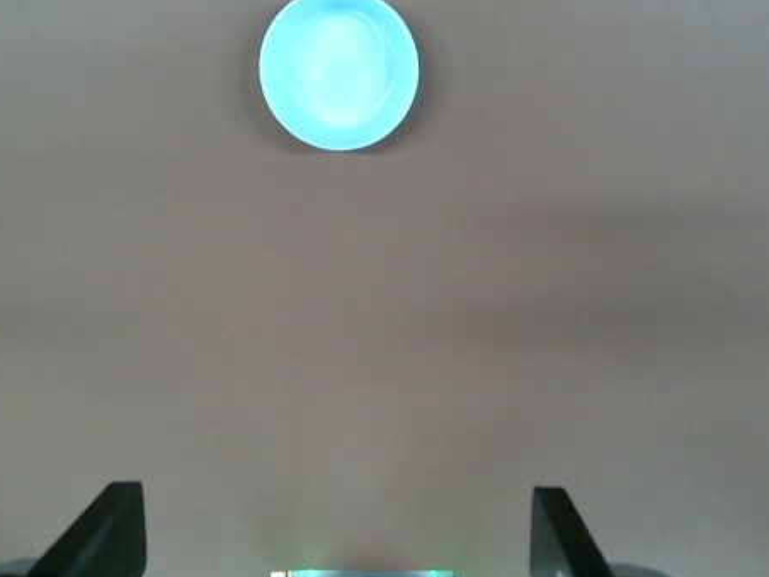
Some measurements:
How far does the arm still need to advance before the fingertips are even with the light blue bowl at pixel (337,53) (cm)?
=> Still 39.4 cm.
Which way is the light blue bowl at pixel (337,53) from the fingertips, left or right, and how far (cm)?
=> 2.7 cm left.
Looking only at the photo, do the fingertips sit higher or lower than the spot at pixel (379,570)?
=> The fingertips are higher in the photo.
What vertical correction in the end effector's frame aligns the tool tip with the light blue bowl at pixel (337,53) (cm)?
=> Move 18.3 cm up.
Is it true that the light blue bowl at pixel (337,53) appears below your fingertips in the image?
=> No.
